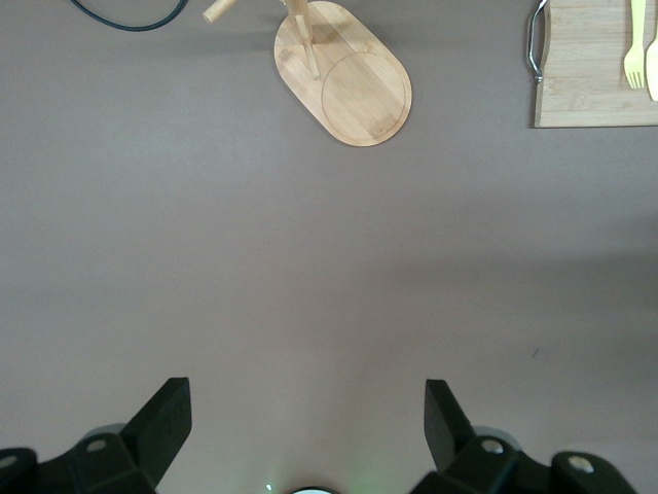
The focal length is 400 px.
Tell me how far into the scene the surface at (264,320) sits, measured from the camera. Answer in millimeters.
647 mm
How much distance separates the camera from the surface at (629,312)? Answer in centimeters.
64.2 cm
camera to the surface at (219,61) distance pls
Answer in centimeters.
56.7 cm
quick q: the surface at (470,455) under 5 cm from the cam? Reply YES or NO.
NO
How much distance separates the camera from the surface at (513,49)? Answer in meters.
0.562 m
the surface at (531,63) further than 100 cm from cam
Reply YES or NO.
NO
